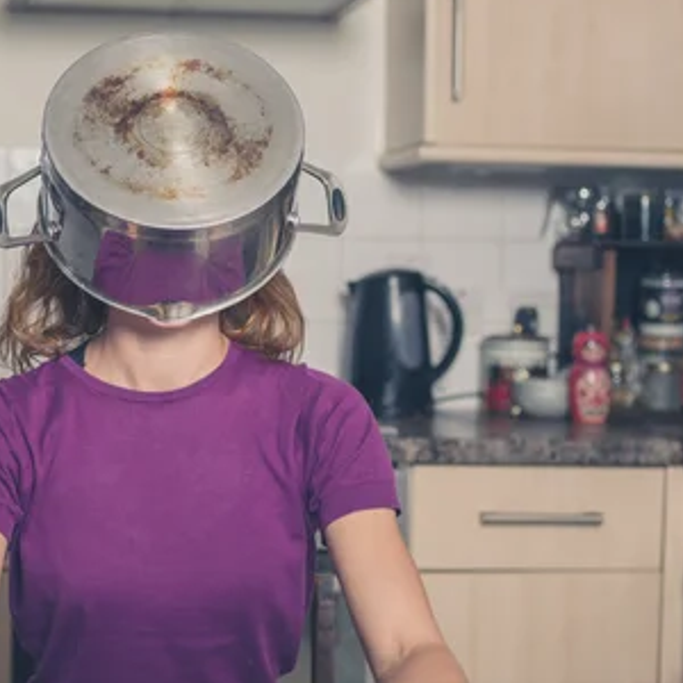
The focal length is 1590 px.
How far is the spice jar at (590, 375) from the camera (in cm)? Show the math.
Opposite edges: (590, 327), (590, 425)
Physical span: about 17.2 cm
Span in pixels = 425 - 327 = 98 px
Distance = focal length * physical span / span in pixels = 1590 * 17.2 / 98 = 279.1 cm
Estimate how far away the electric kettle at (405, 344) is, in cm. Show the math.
Opposite edges: (404, 268), (404, 418)
Physical span: about 26.3 cm
Span in pixels = 418 - 268 = 150 px
Distance = focal length * physical span / span in pixels = 1590 * 26.3 / 150 = 278.8 cm
